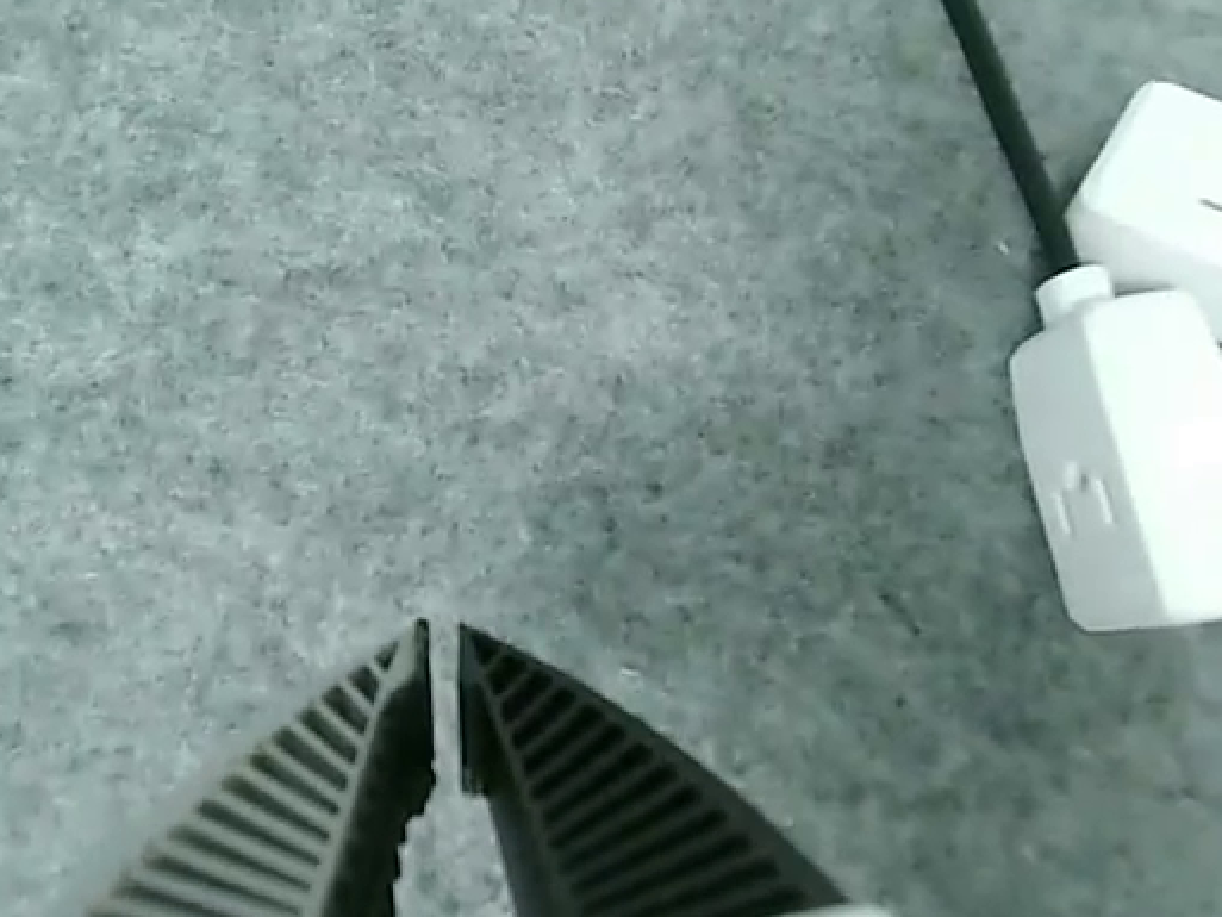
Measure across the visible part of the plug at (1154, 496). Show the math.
Actual size ≈ 5.5 cm
Endpoints: (1090, 267), (1190, 623)
Size in pixels = √((1190 - 1090)² + (623 - 267)²) = 370 px
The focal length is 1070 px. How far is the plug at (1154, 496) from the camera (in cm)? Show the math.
Depth = focal length · actual size / size in pixels = 1070 · 5.5 / 370 = 15.9 cm
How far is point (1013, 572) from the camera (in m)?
0.18
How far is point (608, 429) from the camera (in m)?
0.18
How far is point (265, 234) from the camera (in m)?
0.18
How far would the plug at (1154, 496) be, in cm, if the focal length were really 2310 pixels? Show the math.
Depth = focal length · actual size / size in pixels = 2310 · 5.5 / 370 = 34.3 cm
